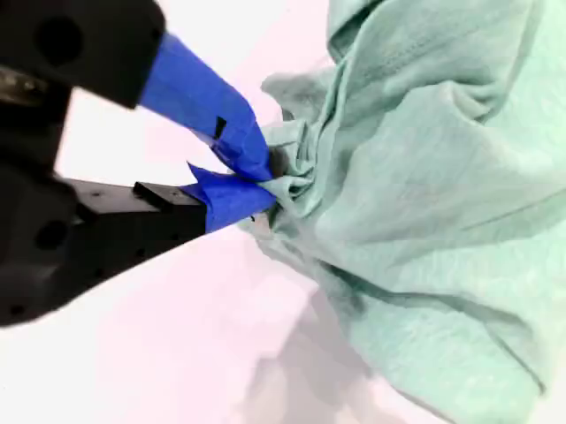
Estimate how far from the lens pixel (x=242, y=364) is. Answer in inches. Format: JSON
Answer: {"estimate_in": 6.5}
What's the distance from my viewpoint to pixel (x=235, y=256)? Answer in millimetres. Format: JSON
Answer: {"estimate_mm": 178}
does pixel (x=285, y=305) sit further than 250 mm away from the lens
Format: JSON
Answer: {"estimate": false}
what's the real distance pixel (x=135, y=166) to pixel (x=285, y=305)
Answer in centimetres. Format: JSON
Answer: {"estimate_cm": 14.9}
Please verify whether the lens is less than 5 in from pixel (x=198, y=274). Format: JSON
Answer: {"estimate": false}
